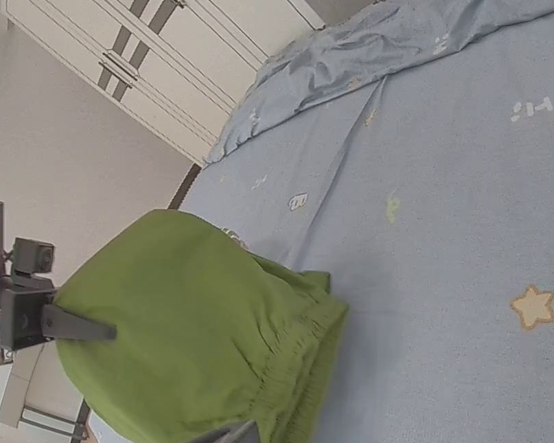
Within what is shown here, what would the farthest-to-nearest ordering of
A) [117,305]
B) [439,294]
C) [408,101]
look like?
[408,101]
[117,305]
[439,294]

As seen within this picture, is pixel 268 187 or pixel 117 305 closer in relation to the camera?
pixel 117 305

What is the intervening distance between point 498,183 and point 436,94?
23.4 centimetres

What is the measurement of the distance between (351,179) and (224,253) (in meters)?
0.25

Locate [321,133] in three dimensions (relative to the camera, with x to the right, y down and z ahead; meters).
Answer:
(0.084, -0.177, 0.717)

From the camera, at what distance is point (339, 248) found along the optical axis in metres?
0.45

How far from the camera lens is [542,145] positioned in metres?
0.28

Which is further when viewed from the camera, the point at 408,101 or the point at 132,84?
the point at 132,84

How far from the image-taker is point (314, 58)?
0.88 metres

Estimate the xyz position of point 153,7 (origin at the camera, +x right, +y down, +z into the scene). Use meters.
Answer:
(-0.605, -0.930, 1.529)

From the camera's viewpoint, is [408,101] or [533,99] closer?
[533,99]

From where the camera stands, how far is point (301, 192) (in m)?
0.63

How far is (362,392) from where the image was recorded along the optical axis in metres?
0.31

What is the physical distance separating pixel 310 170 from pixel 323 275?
29.0 cm

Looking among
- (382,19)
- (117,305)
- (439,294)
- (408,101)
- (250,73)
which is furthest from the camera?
(250,73)

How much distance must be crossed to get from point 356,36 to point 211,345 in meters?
0.68

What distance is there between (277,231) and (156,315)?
318 mm

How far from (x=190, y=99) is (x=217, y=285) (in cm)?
187.7

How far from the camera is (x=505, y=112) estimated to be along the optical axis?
34.8 cm

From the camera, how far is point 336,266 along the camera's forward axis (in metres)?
0.44

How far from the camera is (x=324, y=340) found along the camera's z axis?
312 millimetres

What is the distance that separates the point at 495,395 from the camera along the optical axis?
205 mm

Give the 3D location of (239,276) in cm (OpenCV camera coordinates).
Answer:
(-3.5, 5.0, 34.1)
